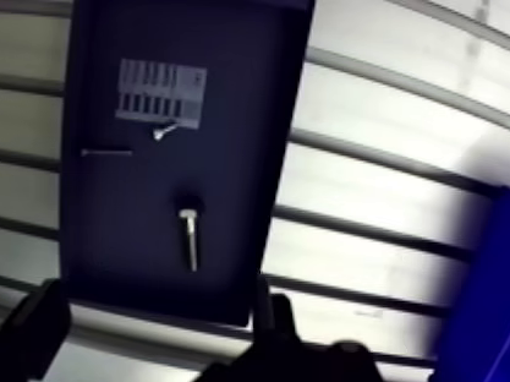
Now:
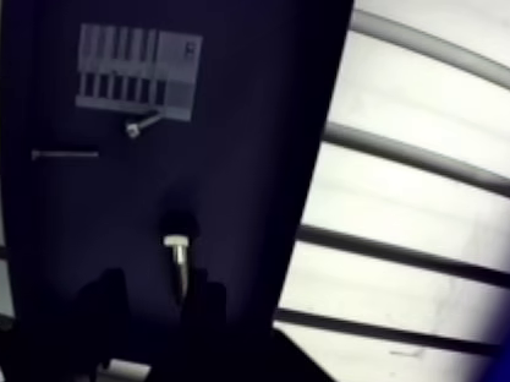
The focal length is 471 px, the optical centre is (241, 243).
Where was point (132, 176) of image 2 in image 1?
[156, 170]
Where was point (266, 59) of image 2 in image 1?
[251, 85]
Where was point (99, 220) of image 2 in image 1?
[130, 203]
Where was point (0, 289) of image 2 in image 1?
[44, 264]
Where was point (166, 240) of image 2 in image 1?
[181, 213]
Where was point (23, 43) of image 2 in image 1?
[79, 71]
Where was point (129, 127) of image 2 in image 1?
[154, 133]
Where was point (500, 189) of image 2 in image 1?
[434, 176]
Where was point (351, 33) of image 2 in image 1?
[307, 65]
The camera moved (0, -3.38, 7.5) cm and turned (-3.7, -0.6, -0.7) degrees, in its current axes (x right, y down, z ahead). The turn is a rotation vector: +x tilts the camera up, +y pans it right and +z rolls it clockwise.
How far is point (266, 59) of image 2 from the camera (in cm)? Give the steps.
Match in image 1: (251, 85)
Lens distortion: too large to triangulate
Depth ≈ 17.4 cm
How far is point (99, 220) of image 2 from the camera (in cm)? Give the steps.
Match in image 1: (130, 203)
Lens distortion: small
Without the rotation = (130, 203) rotated by (3.7, 0.6, 0.7) degrees = (135, 171)
Disparity in y = 171 - 220 = -49 px
Pixels from centre = 171 - 243 = -72 px
Depth = (focal length * move down - pixels from centre * move ahead) / disparity = (471 * (-3.38) - (-72) * 7.5) / (-49) = (-1591.98 - (-540)) / (-49) = -1051.98 / (-49) = 21.5 cm
